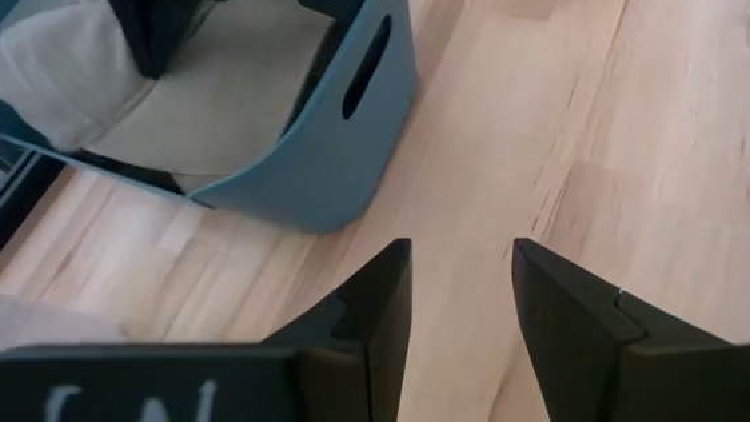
jaw tip to the hat at [75, 63] distance (centimetres)	24.3
